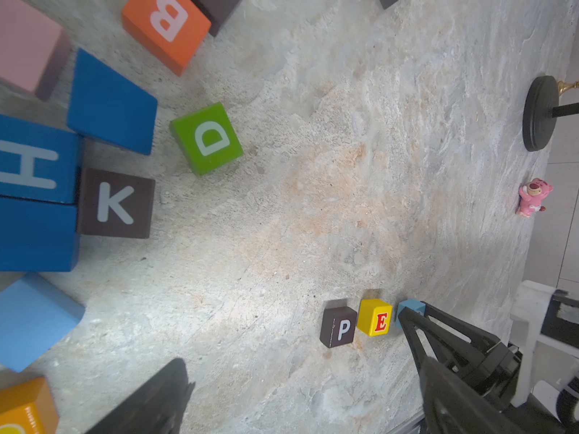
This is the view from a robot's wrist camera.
(1) Quick sanity check: is the blue block at (111, 115) closer than 8.5 centimeters to the end effector tips?
Solution: no
(2) In the wrist cam, what up/down offset separates the end effector's pointing axis from the green block at (203, 131), in cm?
Solution: The vertical component of the green block at (203, 131)'s offset from the gripper axis, in the wrist image, is 7.2 centimeters up.
(3) Tell me whether the cube at (27, 238) sits left of the fingers.
Solution: yes
(4) Say the depth of the cube at (27, 238). (Unit: cm)
Solution: The z-distance from the camera to the cube at (27, 238) is 10.2 centimeters.
(5) Is the green block at (203, 131) left or right of the gripper, and by how much, in cm?
Solution: The TCP must translate sideways to align with the green block at (203, 131), by 5.6 centimeters to the left.
